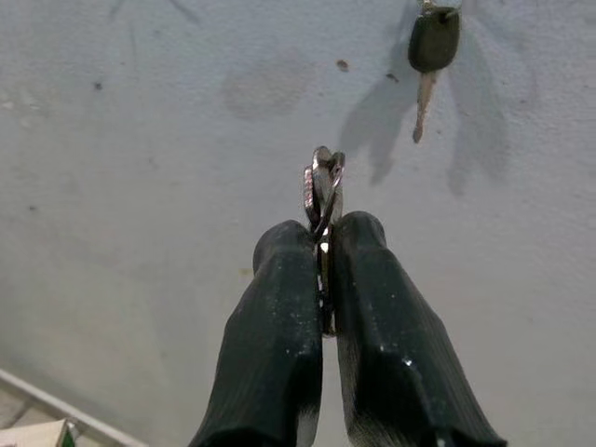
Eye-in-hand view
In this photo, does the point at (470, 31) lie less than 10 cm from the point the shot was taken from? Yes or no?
no
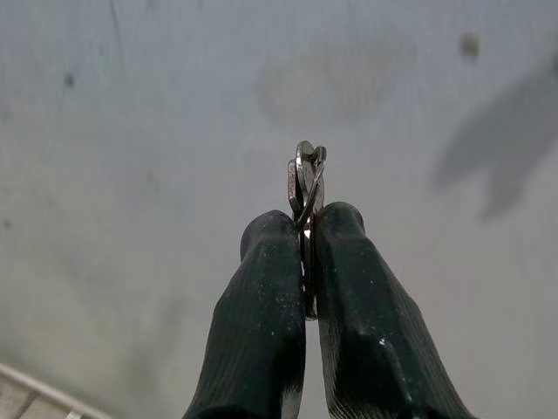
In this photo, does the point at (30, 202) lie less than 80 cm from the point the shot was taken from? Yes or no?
yes
